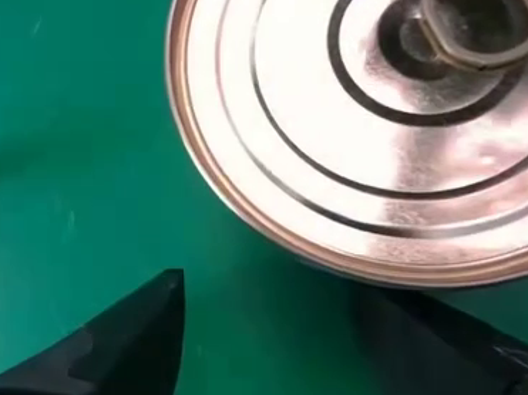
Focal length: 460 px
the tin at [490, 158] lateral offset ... Right by 3.5 cm
